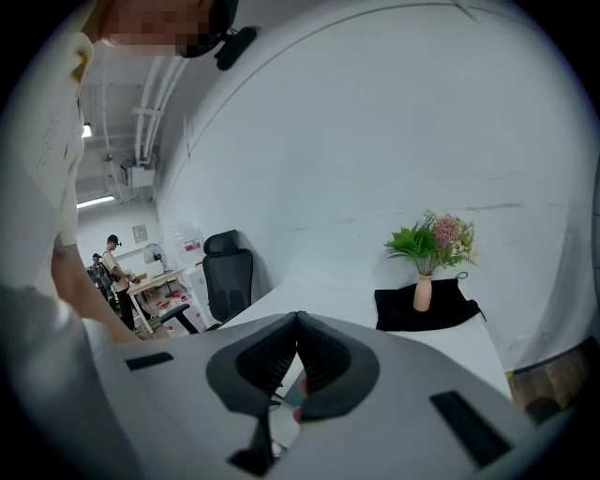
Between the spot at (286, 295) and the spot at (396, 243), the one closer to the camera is the spot at (396, 243).
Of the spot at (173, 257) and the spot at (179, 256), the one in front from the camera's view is the spot at (179, 256).
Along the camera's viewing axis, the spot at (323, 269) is 67.1 centimetres out.
